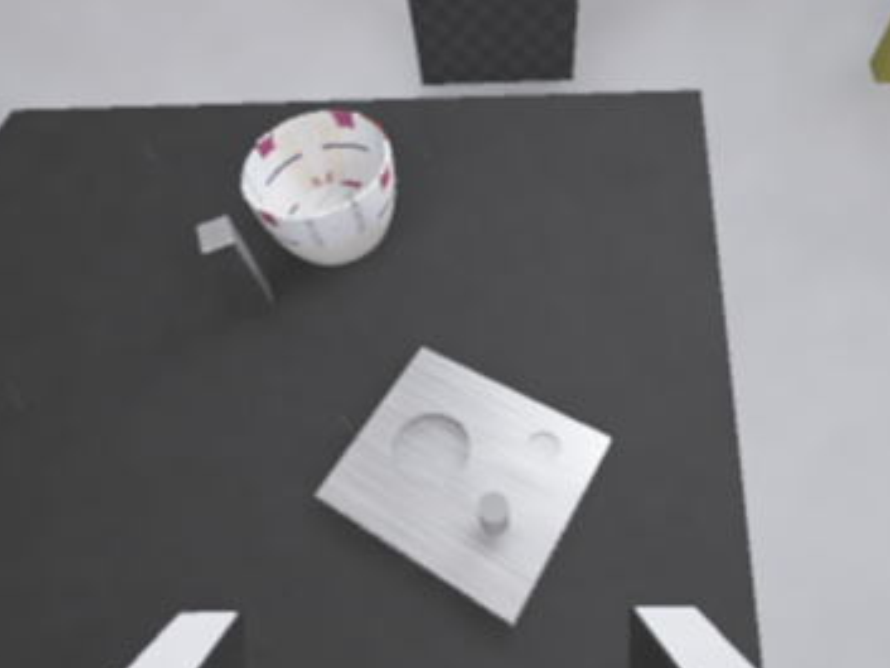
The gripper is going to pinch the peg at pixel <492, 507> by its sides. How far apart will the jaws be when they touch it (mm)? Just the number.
16
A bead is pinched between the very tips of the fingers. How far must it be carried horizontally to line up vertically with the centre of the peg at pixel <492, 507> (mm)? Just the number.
82
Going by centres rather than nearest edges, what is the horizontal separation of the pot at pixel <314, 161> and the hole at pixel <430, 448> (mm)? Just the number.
214
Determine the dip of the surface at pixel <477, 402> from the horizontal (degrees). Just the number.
0
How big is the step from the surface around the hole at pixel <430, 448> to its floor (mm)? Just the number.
9
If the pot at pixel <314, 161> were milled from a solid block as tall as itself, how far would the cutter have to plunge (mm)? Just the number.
57
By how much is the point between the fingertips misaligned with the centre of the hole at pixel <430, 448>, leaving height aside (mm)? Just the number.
128
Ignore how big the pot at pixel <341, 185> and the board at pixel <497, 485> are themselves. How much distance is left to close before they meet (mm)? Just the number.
97
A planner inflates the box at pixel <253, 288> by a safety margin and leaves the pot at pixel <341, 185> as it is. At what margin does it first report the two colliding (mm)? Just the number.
21
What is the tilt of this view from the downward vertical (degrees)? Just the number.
34
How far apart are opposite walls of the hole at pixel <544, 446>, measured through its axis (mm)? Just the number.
18
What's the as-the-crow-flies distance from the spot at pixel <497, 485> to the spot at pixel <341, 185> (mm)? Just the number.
284
